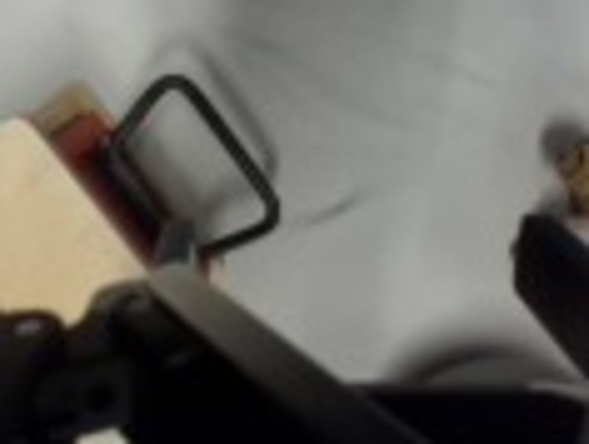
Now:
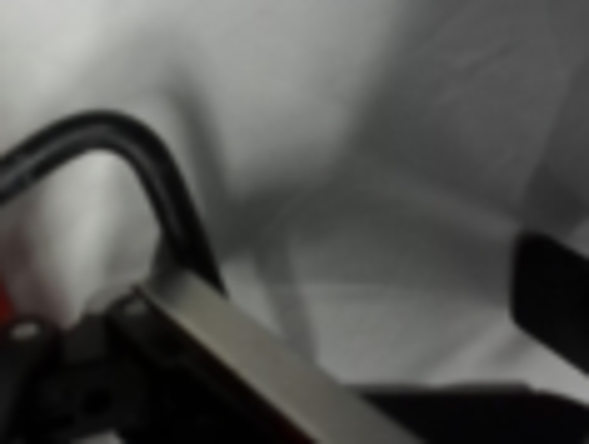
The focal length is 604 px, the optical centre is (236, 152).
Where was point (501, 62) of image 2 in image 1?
out of view
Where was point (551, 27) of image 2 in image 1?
out of view
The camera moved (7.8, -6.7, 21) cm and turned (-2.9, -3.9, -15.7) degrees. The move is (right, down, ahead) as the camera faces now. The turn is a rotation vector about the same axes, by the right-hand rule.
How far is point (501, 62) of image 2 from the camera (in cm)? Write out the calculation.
In image 1: out of view, so can't triangulate
Depth by eye ≈ 13.2 cm
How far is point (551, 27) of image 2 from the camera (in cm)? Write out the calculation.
In image 1: out of view, so can't triangulate
Depth by eye ≈ 12.8 cm
